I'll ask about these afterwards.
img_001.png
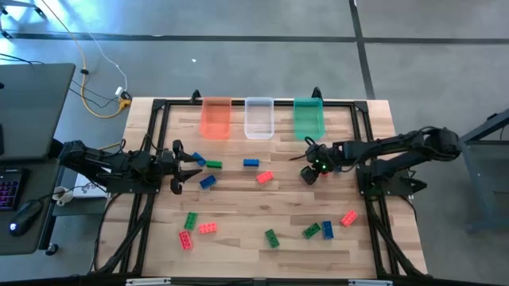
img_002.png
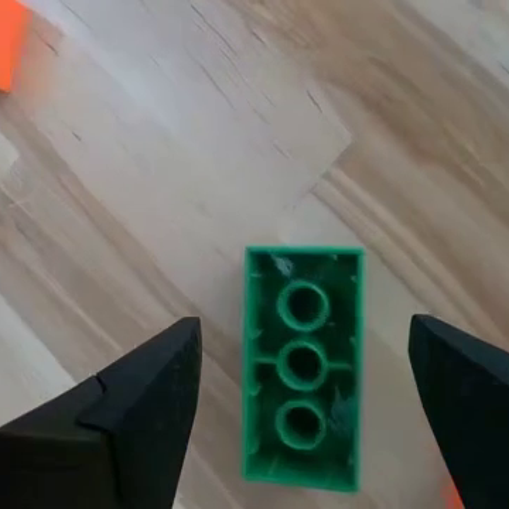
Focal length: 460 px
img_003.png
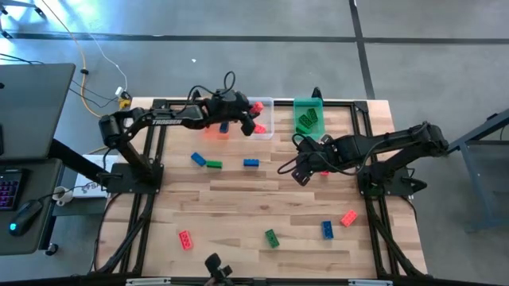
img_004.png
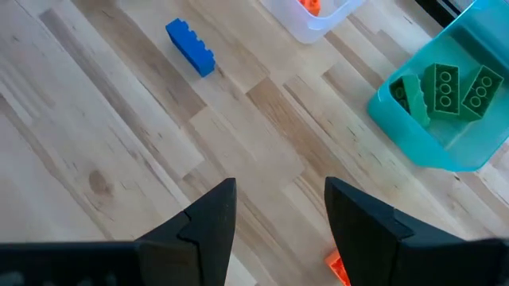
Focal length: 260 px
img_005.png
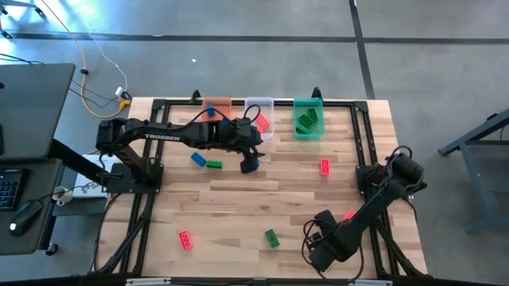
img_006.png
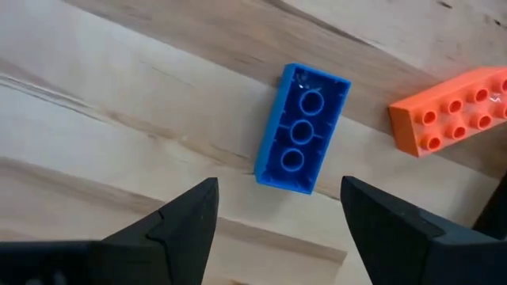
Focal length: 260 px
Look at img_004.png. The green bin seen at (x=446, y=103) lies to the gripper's right.
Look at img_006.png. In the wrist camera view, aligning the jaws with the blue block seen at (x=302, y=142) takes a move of thirteen millimetres right and eight millimetres up.
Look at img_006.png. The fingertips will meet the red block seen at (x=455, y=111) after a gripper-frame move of one hundred four millimetres right, twenty-one millimetres up and fifty-one millimetres forward.
